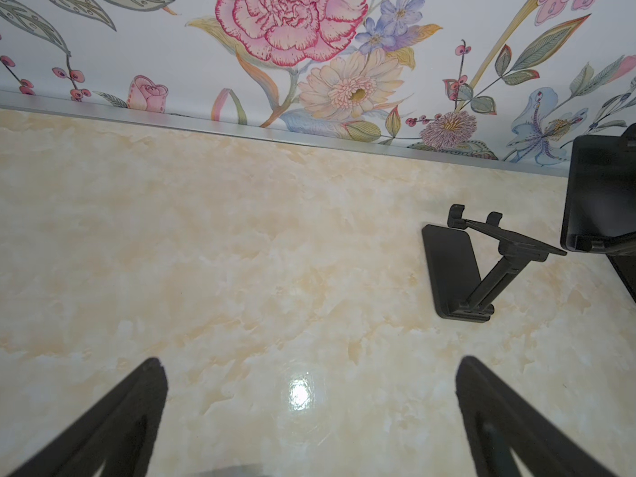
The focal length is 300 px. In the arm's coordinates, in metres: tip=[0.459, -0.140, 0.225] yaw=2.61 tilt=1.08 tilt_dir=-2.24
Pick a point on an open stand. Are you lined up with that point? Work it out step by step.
Open stand: pixel (450, 268)
Going straight down, the gripper lands at: (250, 406)
Gap right in the image ≈ 0.235 m
Gap up in the image ≈ 0.143 m
Image right, in the arm's axes = (cos(yaw), sin(yaw)) = (cos(2.61), sin(2.61)) = (-0.862, 0.507)
Image up, in the arm's axes = (-sin(yaw), cos(yaw)) = (-0.507, -0.862)
Move = gap right × image right + gap up × image up = 0.235 × (-0.862, 0.507) + 0.143 × (-0.507, -0.862) = (-0.275, -0.004) m
New position = tip + move = (0.459, -0.140) + (-0.275, -0.004) = (0.184, -0.144) m
Length of the move = √((-0.275)² + (-0.004)²) = 0.275 m
Lined up (within 0.02 m)? 0.275 ≥ 0.02, so no
